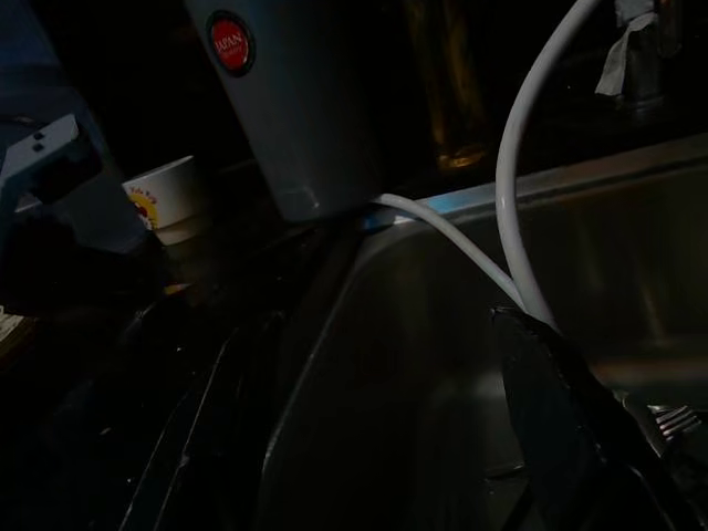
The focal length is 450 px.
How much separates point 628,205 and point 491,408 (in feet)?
0.72

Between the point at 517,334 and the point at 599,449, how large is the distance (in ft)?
0.10

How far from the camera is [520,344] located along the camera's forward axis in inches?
3.66

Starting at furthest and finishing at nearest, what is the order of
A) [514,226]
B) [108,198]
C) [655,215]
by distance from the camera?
1. [108,198]
2. [655,215]
3. [514,226]

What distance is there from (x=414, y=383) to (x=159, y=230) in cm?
32.4

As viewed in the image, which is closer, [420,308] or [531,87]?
[531,87]

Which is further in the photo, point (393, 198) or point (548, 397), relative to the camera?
point (393, 198)

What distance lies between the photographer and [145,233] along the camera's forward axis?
20.84 inches

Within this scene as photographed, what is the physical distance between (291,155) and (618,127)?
27.8 cm

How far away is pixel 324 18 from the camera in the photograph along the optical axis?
0.35 m

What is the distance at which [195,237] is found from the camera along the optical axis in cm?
50.7

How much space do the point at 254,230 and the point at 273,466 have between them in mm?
297

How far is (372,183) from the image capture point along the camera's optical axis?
411 mm

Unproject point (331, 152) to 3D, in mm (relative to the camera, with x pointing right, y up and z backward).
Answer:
(-23, 87, -384)

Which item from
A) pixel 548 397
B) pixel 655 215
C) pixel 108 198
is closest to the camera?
pixel 548 397

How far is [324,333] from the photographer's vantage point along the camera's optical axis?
0.988 ft

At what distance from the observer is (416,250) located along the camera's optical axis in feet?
1.30

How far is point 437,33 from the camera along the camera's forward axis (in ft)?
1.22

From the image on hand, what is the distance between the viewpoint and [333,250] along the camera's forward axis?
0.38 m

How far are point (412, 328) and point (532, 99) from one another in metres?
0.21

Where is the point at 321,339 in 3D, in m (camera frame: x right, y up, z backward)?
(-0.025, -0.058, -0.296)

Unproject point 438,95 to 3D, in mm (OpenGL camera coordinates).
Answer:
(72, 142, -402)

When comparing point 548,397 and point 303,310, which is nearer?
point 548,397
